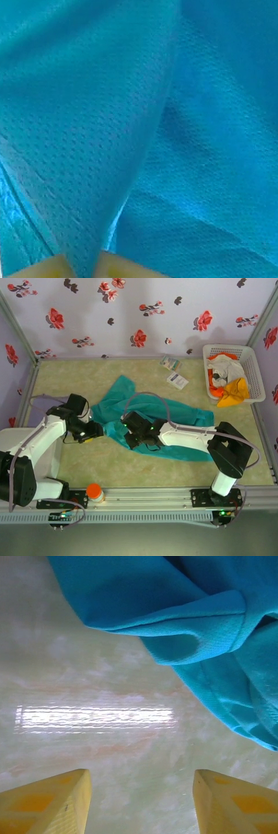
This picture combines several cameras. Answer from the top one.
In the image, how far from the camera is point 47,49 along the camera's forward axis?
0.295 feet

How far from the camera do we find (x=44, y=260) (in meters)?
0.085

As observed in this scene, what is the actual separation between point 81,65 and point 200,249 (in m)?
0.084

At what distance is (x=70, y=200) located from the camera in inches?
3.29

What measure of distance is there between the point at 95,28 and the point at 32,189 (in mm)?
40

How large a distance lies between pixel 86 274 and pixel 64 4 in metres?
0.056

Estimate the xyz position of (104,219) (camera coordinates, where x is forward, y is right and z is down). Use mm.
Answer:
(88, -7, 16)

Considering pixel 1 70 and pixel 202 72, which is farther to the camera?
pixel 202 72

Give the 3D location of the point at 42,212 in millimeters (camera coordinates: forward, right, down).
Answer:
(83, -19, 14)

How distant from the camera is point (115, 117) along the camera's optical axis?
0.091 metres

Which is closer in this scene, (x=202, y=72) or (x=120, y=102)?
(x=120, y=102)

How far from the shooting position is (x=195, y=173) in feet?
0.475

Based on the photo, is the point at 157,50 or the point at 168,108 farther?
the point at 168,108

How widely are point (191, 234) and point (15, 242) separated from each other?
58 mm

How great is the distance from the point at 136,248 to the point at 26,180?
2.94 inches

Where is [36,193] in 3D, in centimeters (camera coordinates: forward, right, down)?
(8.3, -2.0, 1.1)

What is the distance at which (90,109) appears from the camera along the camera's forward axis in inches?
3.48

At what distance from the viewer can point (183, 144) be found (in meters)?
0.144

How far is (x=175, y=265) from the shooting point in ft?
0.488

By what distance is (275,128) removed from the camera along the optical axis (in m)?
0.139

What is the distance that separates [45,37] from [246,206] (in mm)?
88
